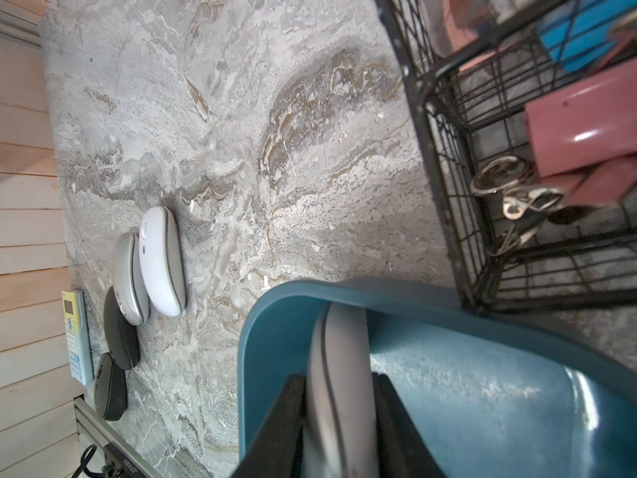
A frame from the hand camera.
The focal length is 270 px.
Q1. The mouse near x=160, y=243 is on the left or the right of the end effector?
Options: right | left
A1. left

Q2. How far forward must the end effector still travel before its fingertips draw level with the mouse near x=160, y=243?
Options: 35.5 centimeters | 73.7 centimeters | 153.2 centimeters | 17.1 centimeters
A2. 17.1 centimeters

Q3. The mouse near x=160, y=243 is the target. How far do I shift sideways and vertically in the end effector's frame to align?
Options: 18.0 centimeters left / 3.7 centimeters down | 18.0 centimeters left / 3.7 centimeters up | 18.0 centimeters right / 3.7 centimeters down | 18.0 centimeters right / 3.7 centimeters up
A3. 18.0 centimeters left / 3.7 centimeters down

